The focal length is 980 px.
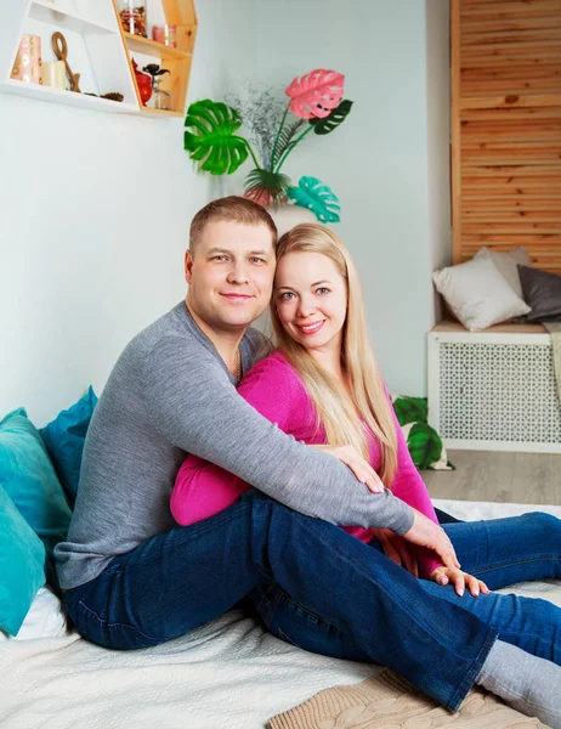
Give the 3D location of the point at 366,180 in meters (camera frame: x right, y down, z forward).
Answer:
(0.39, -0.83, 4.45)

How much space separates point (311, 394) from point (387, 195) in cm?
260

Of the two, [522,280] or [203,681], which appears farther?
[522,280]

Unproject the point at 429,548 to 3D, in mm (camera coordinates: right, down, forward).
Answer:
(303, 375, 2000)

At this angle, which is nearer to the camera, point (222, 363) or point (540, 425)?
point (222, 363)

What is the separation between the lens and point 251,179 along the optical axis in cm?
394

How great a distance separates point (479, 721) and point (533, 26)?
3885 millimetres

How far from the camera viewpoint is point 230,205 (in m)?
1.96

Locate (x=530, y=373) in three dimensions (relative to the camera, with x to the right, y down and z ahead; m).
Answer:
(1.12, 0.04, 4.39)

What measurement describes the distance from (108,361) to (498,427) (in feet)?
6.92

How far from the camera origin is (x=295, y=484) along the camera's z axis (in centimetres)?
173

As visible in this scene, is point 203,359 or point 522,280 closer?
point 203,359

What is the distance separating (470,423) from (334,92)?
160cm

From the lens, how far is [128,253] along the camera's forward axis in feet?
10.5

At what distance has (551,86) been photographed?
15.7ft

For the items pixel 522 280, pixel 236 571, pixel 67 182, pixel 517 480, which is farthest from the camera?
pixel 522 280

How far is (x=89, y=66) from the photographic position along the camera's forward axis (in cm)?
285

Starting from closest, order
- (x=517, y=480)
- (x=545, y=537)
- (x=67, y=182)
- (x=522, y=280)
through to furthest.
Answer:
1. (x=545, y=537)
2. (x=67, y=182)
3. (x=517, y=480)
4. (x=522, y=280)

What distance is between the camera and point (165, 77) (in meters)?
3.28

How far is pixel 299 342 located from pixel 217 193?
83.3 inches

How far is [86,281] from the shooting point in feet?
9.48

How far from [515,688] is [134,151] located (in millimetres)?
2187

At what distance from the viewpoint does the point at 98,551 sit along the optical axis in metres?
1.90
